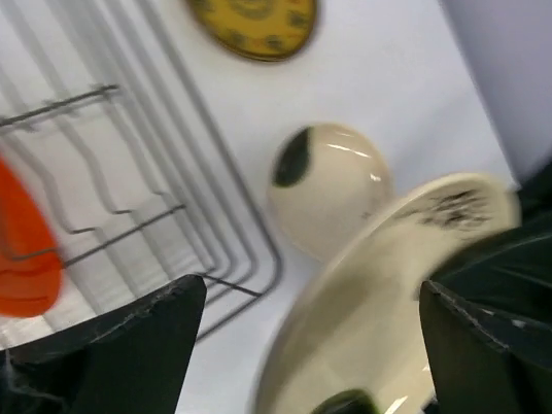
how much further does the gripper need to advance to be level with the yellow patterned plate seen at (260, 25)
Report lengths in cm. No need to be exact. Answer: 34 cm
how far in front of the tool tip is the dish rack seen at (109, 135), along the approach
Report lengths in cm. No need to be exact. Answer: 20 cm
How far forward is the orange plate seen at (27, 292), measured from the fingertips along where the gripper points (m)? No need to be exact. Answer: 0.05 m
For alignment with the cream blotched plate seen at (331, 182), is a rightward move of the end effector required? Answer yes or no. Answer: yes
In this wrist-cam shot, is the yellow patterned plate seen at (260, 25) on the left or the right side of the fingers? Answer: left
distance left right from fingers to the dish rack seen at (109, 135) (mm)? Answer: 178 mm left
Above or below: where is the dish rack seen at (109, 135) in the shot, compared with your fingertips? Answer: above
